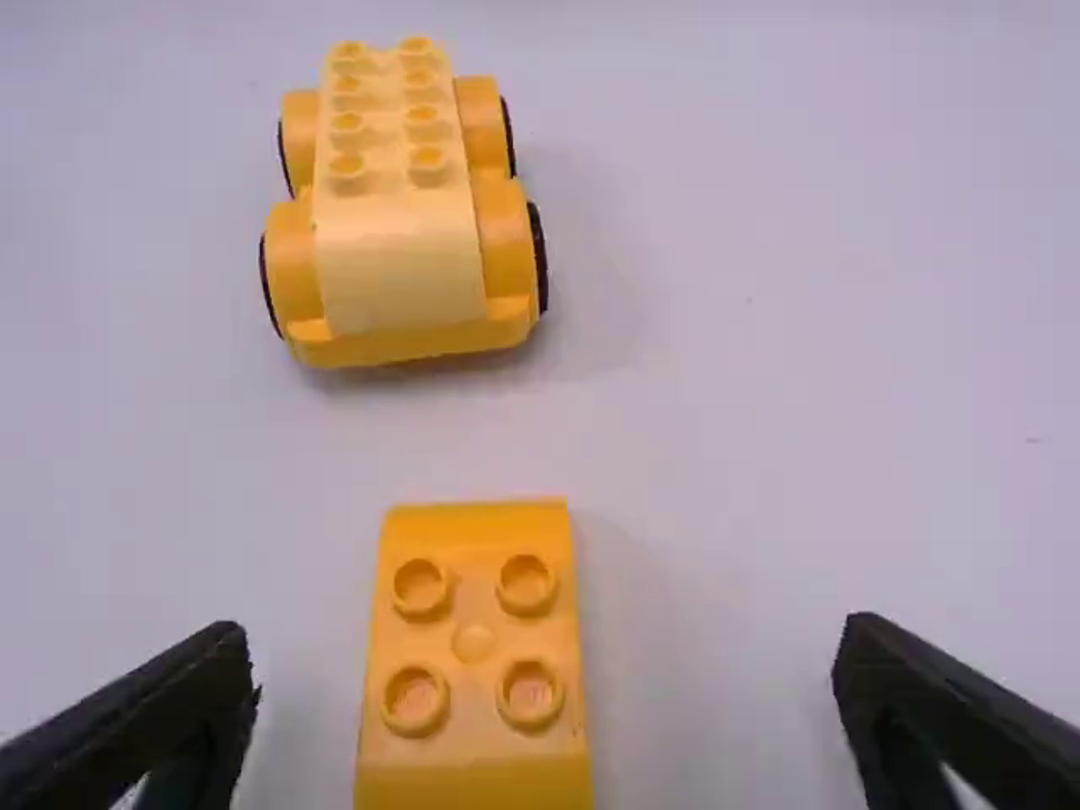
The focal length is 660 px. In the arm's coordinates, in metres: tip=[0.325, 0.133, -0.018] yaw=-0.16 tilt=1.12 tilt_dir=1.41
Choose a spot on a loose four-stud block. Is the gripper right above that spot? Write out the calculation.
Loose four-stud block: pixel (475, 677)
Spot straight below the gripper: (546, 655)
Offset right in the image ≈ -0.011 m
Offset up in the image ≈ -0.004 m
Image right, in the arm's axes = (cos(yaw), sin(yaw)) = (cos(-0.16), sin(-0.16)) = (0.987, -0.159)
Image up, in the arm's axes = (-sin(yaw), cos(yaw)) = (0.159, 0.987)
Move = offset right * image right + offset up * image up = -0.011 * (0.987, -0.159) + (-0.004) * (0.159, 0.987) = (-0.011, -0.002) m
Target = tip + move = (0.325, 0.133) + (-0.011, -0.002) = (0.314, 0.131) m
Length of the move = sqrt((-0.011)^2 + (-0.002)^2) = 0.011 m
Lined up (within 0.02 m)? 0.011 < 0.02, so yes
